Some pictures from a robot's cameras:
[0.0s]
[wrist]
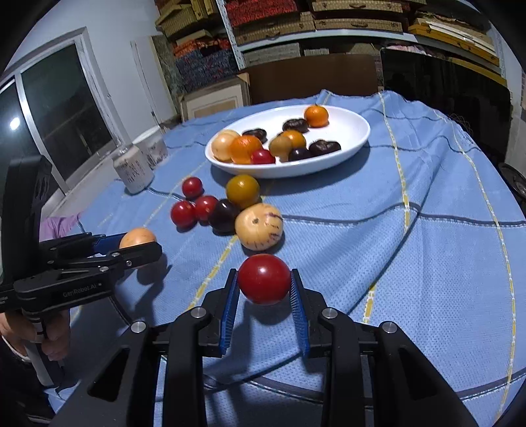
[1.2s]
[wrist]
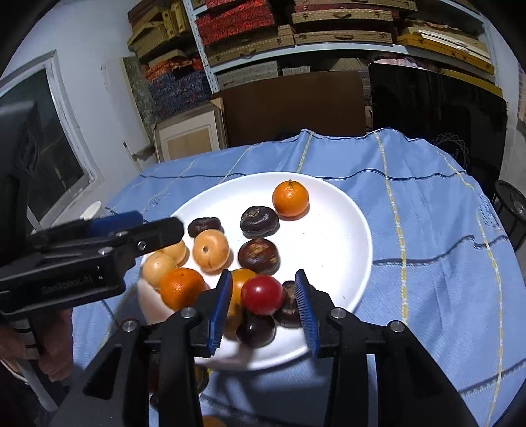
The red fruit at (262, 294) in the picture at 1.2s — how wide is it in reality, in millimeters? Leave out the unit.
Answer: 30
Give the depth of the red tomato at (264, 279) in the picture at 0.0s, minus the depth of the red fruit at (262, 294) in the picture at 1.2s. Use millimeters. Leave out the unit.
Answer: -28
